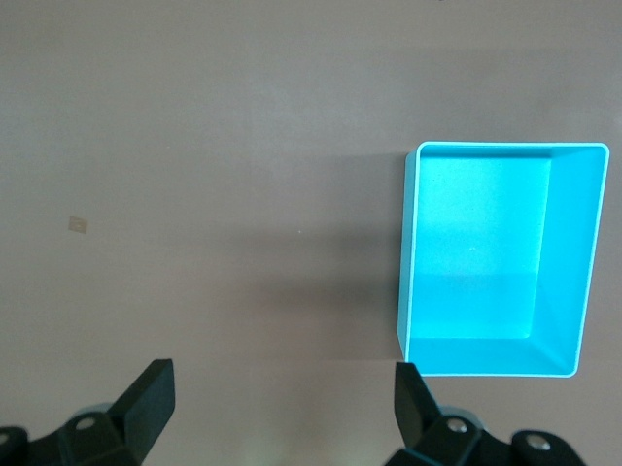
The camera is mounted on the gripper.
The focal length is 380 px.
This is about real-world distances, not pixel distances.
the point at (83, 255) to the point at (256, 372) straight line = 34.0 cm.
greater camera distance (the point at (47, 384), the point at (598, 86)) = The point at (47, 384).
the point at (256, 372) depth from viewpoint = 63.2 cm.
